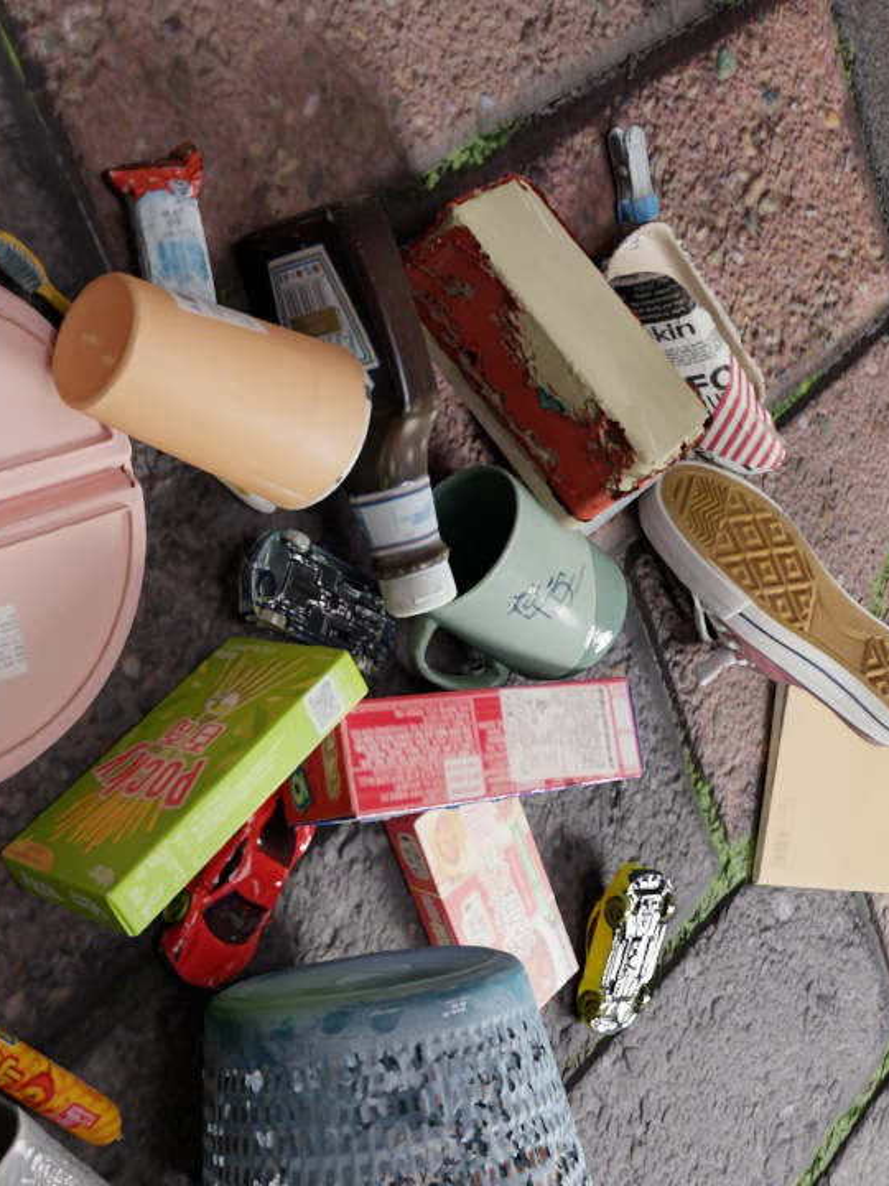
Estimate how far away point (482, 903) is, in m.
0.819
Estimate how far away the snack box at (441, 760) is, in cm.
76.3
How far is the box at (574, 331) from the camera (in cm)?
75.8
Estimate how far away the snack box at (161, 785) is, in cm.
66.4
